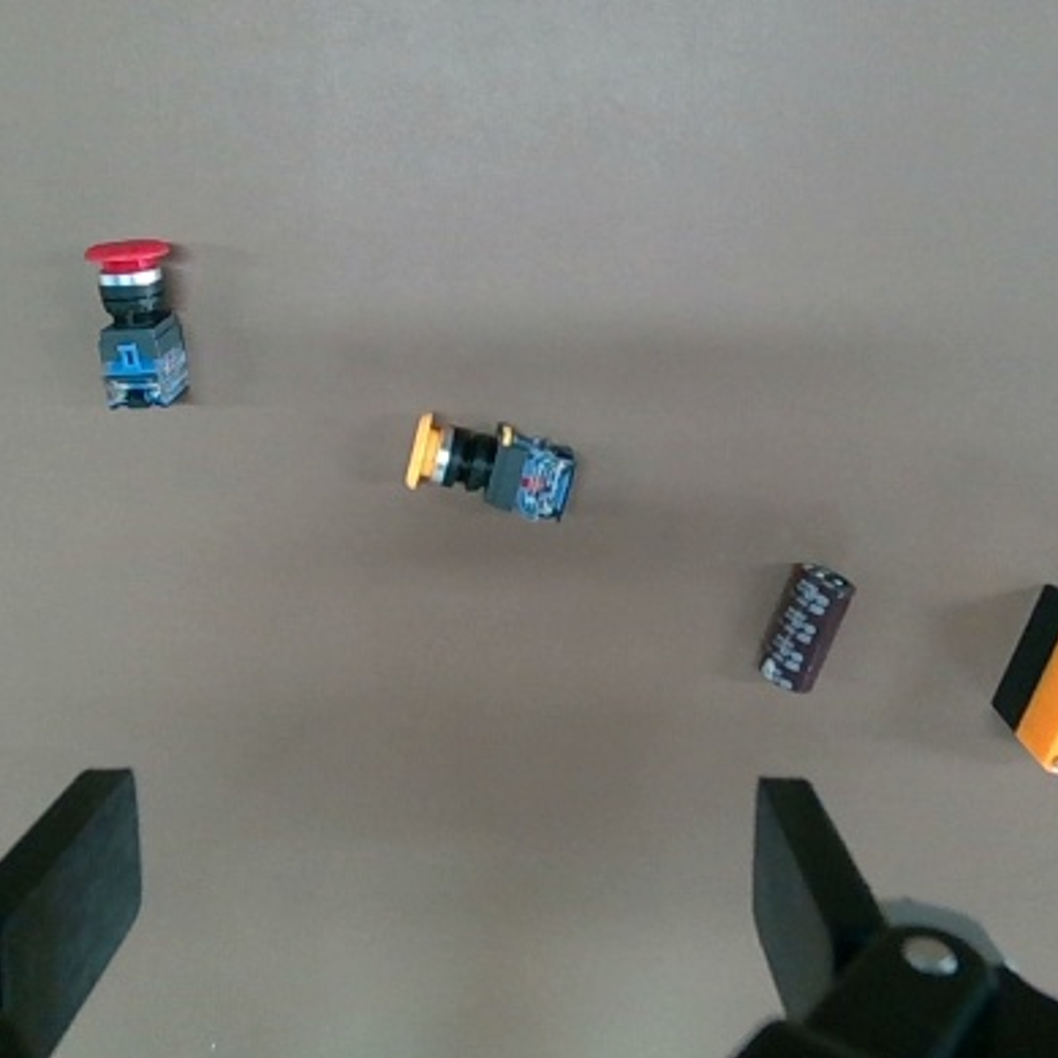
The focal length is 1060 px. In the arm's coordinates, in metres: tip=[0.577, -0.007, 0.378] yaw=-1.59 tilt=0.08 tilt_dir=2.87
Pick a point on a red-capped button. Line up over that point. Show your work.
Red-capped button: at (123, 254)
Where the gripper would land: (511, 394)
Error right in the picture ≈ -0.179 m
Error up in the picture ≈ 0.074 m
Picture right, in the arm's axes = (cos(yaw), sin(yaw)) = (cos(-1.59), sin(-1.59)) = (-0.019, -1.000)
Picture up, in the arm's axes = (-sin(yaw), cos(yaw)) = (1.000, -0.019)
Move = error right * picture right + error up * picture up = -0.179 * (-0.019, -1.000) + 0.074 * (1.000, -0.019) = (0.077, 0.178) m
Goal = tip + move = (0.577, -0.007) + (0.077, 0.178) = (0.654, 0.171) m
Length of the move = sqrt(0.077^2 + 0.178^2) = 0.194 m
Already lined up (within 0.02 m)? 0.194 >= 0.02, so no
